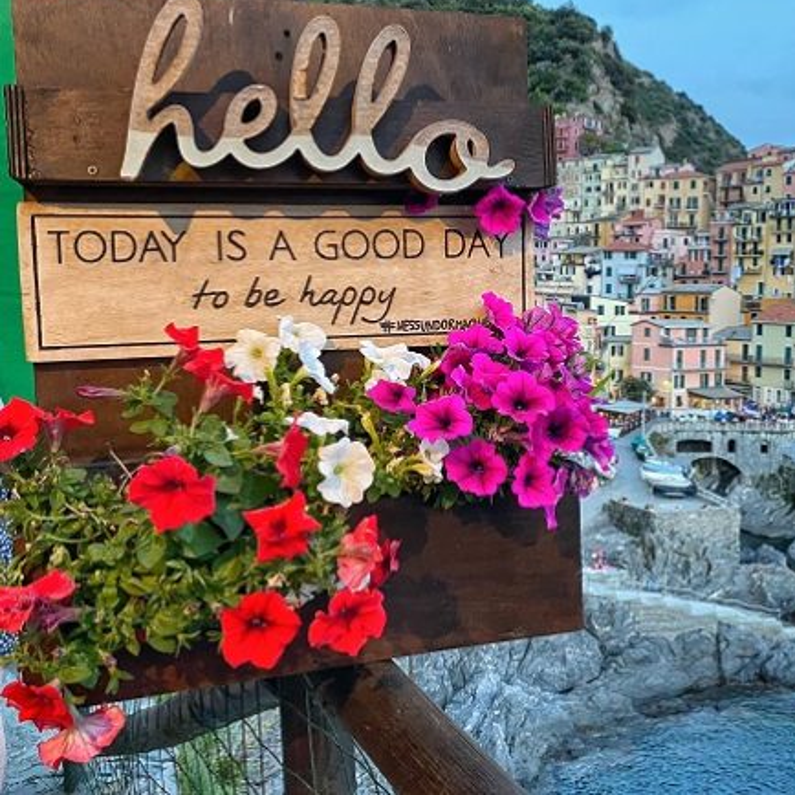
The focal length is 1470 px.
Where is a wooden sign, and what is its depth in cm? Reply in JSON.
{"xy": [253, 273], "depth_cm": 134.2}
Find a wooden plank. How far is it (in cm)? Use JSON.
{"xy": [105, 125], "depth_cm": 125.3}
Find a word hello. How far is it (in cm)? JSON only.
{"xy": [301, 108], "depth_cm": 129.2}
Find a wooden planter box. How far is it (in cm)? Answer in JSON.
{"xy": [427, 594], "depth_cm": 132.1}
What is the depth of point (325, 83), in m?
1.293
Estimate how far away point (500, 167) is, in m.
1.358
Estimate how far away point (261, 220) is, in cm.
134.0
